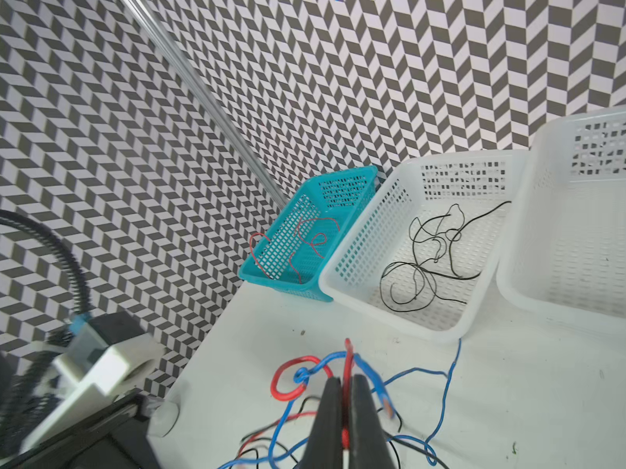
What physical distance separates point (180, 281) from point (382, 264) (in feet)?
1.84

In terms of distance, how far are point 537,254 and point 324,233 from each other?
51.1 centimetres

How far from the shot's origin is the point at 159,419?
575 millimetres

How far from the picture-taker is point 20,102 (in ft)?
1.77

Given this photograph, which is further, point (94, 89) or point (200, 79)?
point (200, 79)

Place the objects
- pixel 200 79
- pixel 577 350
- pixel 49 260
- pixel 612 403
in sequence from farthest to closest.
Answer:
1. pixel 200 79
2. pixel 49 260
3. pixel 577 350
4. pixel 612 403

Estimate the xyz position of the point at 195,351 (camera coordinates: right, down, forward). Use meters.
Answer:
(-0.313, 0.299, 0.717)

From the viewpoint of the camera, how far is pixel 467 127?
0.47 m

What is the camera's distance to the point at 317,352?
1.702 feet

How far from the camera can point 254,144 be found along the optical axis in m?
0.84

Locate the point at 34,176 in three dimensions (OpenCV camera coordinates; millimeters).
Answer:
(-546, -106, 555)

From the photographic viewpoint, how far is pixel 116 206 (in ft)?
2.13

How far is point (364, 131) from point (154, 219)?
571 mm

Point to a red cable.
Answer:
[349, 357]

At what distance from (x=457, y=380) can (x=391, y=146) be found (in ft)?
1.47

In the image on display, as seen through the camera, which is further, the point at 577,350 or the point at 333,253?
the point at 333,253

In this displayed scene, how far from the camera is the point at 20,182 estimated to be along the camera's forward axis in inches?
21.39

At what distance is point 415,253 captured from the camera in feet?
1.76
